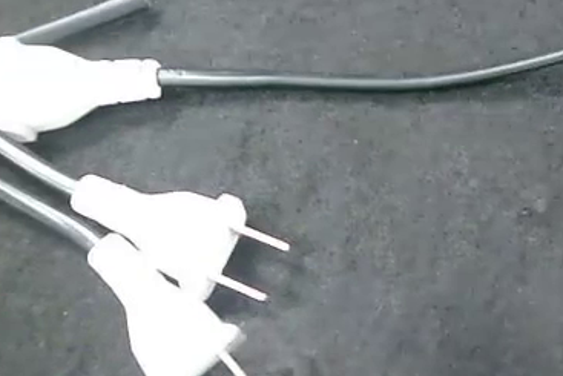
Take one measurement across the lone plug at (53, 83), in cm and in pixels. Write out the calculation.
True span ~ 2.0 cm
Edge pixels: (47, 130), (59, 50)
Span in pixels = sqrt((59 - 47)**2 + (130 - 50)**2) = 81 px
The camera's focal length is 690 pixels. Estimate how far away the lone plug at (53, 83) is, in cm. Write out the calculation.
Depth = focal length * true span / span in pixels = 690 * 2.0 / 81 = 17.0 cm
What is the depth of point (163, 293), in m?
0.16
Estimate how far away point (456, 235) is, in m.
0.17
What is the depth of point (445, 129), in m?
0.17
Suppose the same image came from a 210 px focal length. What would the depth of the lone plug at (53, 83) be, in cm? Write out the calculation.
Depth = focal length * true span / span in pixels = 210 * 2.0 / 81 = 5.2 cm
